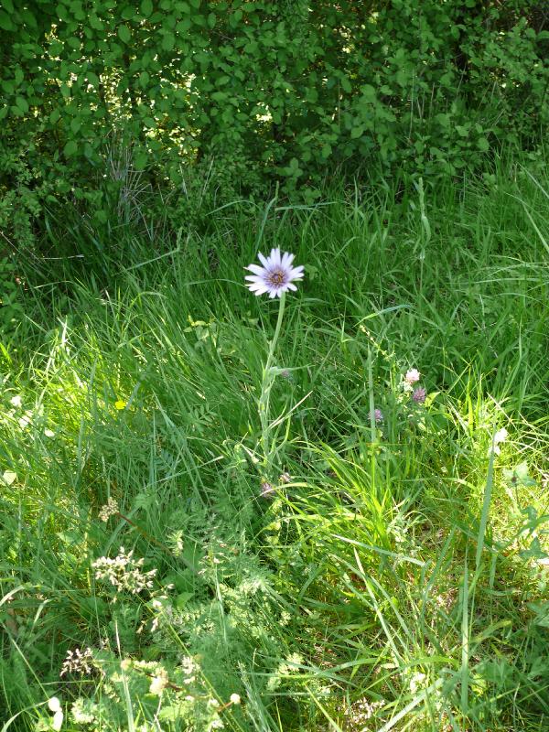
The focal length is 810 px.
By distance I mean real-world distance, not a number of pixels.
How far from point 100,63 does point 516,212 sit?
181 centimetres

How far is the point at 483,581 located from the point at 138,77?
8.17ft

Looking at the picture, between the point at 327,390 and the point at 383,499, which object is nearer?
the point at 383,499

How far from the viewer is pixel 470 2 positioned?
3729 mm

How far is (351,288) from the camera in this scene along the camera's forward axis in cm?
305

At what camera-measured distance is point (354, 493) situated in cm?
214

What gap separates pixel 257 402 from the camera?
219 centimetres

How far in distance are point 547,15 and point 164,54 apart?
211cm

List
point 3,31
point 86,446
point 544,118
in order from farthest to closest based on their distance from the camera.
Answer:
point 544,118 → point 3,31 → point 86,446

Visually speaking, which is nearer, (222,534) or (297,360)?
(222,534)

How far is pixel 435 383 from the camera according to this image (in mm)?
2564

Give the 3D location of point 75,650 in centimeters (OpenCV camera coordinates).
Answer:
(-46, 65, 185)

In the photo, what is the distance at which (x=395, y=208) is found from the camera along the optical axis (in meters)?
3.57

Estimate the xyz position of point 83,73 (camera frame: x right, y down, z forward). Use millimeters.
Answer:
(-753, -1154, 3191)

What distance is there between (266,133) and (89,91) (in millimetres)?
836

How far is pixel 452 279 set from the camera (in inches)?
119

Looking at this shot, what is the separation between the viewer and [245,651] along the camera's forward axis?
5.81 ft

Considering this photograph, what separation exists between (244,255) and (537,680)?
1.99 metres

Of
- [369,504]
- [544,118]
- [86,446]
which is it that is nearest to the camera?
[369,504]

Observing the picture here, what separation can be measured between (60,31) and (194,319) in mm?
1304

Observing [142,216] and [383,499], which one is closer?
[383,499]

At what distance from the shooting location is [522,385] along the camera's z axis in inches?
94.3

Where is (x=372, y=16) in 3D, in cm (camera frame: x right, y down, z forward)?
(46, -165, 381)
